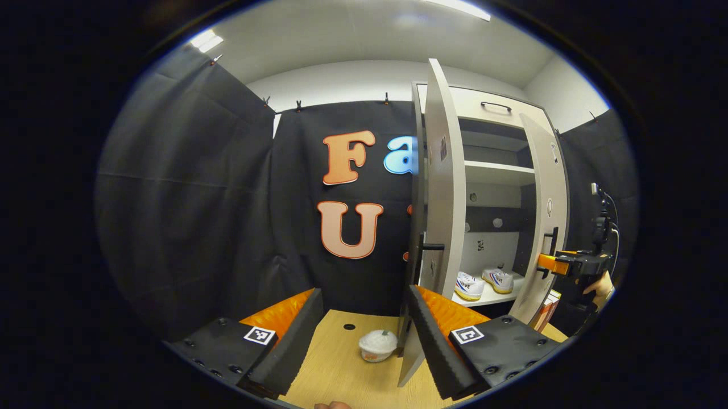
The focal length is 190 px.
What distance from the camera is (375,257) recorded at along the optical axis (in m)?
0.88

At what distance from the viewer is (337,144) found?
86.4 centimetres

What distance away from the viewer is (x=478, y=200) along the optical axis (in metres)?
0.65

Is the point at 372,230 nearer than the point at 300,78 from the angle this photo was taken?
Yes

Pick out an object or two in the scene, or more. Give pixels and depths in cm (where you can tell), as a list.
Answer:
- small white bowl (377, 345): 43.3 cm
- white shoe cabinet (489, 122): 39.4 cm
- wooden floor (335, 369)

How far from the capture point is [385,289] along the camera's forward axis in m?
0.89

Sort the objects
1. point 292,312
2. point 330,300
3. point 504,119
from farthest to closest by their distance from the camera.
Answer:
1. point 330,300
2. point 504,119
3. point 292,312

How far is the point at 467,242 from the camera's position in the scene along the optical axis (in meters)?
0.66

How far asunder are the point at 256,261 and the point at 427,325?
2.474 feet

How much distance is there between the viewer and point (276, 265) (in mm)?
754

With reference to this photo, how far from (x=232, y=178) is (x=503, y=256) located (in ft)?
3.83

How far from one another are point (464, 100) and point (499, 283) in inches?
26.53

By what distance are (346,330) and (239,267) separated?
0.59 m

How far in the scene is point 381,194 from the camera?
0.86 metres

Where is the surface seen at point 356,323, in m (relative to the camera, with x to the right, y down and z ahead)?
(-0.037, 0.684, 0.767)

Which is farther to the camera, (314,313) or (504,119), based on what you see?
(504,119)

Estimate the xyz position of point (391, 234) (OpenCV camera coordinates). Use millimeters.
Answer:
(133, 150, 865)

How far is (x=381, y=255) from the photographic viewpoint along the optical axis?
87.7 centimetres
